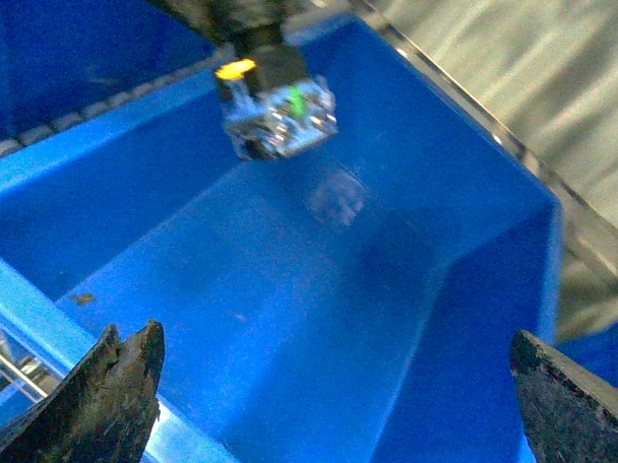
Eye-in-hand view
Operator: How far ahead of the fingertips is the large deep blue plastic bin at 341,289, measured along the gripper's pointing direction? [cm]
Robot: 32.7
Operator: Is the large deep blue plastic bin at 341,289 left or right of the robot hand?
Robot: right
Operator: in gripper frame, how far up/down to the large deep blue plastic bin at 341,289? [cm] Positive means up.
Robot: -22.2
